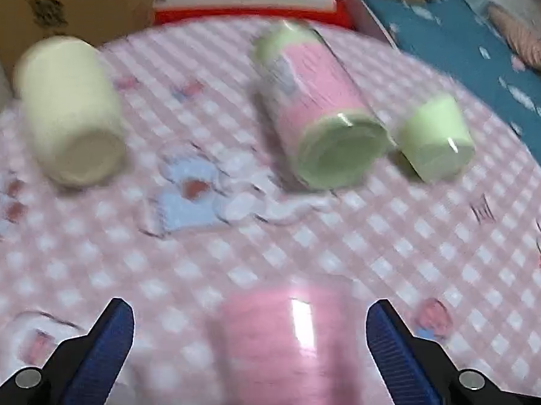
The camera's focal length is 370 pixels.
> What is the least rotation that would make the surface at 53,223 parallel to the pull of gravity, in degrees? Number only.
90
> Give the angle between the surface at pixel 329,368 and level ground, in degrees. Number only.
29
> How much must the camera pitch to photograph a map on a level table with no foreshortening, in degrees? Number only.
38
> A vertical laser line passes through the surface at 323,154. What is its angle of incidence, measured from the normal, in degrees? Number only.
87
